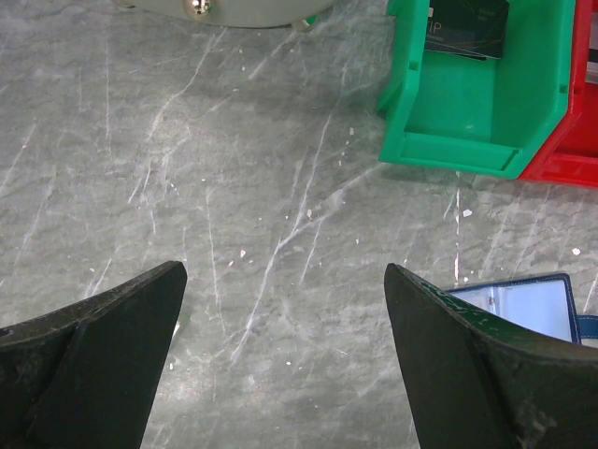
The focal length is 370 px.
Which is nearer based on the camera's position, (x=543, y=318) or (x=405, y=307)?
(x=405, y=307)

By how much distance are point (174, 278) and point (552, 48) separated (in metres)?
0.314

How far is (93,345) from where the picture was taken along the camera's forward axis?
0.088 meters

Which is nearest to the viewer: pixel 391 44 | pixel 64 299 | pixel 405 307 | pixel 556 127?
pixel 405 307

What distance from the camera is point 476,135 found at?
33.6 cm

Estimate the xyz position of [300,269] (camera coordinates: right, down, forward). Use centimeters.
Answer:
(0.2, 3.7, 31.9)

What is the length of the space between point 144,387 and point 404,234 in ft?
0.852

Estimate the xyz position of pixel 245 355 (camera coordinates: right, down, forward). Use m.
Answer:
(-0.045, 0.110, 0.312)

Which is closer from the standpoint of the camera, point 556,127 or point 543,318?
point 556,127

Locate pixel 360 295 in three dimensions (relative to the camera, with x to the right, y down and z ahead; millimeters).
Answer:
(54, 60, 322)

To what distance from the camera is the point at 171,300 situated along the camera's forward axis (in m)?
0.137

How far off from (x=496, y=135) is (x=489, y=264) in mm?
117

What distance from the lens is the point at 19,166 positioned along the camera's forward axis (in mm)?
305

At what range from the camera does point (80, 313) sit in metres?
0.090

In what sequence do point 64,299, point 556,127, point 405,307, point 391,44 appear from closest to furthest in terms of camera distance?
point 405,307
point 556,127
point 64,299
point 391,44

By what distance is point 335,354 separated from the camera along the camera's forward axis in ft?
1.043

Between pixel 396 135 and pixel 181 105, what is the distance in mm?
184

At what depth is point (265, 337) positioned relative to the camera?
314 mm

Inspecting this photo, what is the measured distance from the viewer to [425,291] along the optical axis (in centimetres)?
11.8

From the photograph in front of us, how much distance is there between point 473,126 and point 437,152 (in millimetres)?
74

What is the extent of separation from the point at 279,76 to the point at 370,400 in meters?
0.297

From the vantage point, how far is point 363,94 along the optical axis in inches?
13.01

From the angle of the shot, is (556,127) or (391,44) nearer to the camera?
(556,127)
